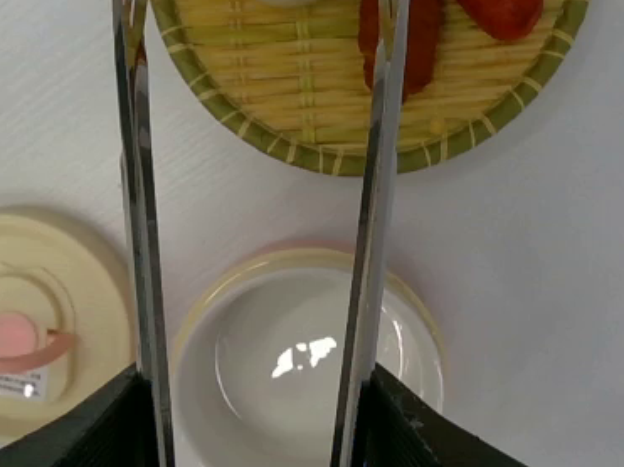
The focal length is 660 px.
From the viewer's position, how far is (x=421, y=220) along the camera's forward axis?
1.008ft

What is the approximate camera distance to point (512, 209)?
306 mm

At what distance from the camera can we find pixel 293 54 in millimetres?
287

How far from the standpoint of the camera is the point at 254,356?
307 millimetres

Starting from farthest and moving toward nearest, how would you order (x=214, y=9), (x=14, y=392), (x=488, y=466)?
(x=14, y=392) > (x=214, y=9) > (x=488, y=466)

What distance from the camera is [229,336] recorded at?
29.9cm

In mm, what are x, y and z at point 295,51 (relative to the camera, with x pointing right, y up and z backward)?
(-7, 77, -287)

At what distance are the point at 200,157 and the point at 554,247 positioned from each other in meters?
0.167

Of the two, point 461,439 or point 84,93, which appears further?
point 84,93

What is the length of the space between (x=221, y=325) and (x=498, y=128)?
144 millimetres

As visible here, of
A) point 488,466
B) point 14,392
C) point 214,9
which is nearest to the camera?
point 488,466

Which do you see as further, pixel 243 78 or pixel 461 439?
pixel 243 78

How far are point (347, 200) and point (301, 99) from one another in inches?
1.98

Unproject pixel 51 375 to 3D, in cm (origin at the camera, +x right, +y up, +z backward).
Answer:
(-12.4, -6.8, -30.2)

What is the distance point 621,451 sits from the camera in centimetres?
32.3

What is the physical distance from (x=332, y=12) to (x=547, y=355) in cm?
18.6

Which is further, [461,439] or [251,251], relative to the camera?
[251,251]

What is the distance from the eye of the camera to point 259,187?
305mm

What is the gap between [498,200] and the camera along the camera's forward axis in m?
0.306

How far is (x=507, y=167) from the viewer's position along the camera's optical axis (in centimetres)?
30.3

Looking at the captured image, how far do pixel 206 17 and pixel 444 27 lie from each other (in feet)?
0.327

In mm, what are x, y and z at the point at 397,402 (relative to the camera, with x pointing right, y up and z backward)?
(15, -30, -117)

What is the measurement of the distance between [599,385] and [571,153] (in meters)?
0.112
